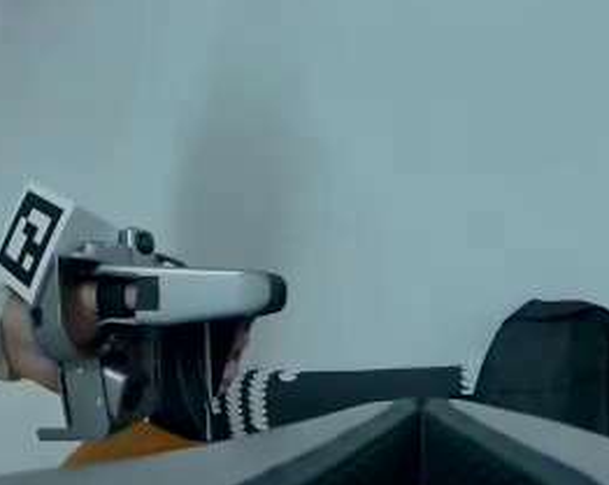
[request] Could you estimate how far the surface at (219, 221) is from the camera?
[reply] 30.9in
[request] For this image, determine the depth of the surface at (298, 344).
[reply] 29.9in
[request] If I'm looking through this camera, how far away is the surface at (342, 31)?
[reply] 22.8in
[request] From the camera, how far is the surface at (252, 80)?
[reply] 26.8in
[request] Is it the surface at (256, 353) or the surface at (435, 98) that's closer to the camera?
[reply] The surface at (435, 98)
